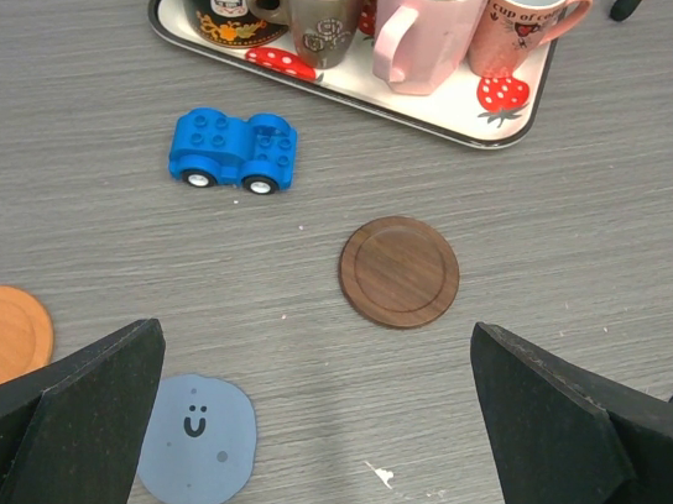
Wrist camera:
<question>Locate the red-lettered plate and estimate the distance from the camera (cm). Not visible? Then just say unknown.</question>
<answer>unknown</answer>
